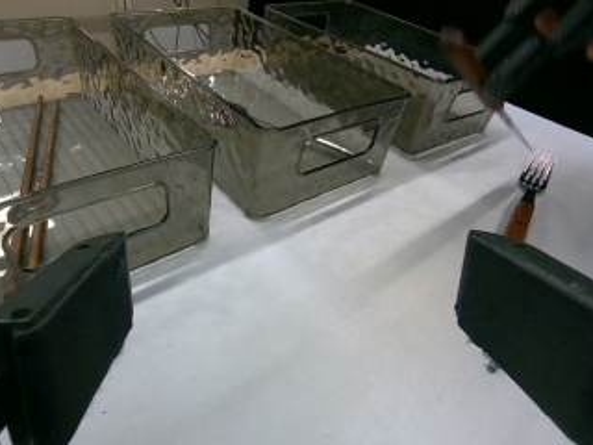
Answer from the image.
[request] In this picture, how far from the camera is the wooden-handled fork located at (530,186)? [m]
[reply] Around 0.400 m
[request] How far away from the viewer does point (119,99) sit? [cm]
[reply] Around 32.3 cm
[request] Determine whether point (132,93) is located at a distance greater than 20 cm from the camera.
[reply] Yep
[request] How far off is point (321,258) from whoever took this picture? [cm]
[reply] Around 28.1 cm
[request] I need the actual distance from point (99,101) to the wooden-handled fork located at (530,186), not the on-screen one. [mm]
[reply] Around 416 mm
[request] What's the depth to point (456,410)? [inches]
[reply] Around 8.4 in
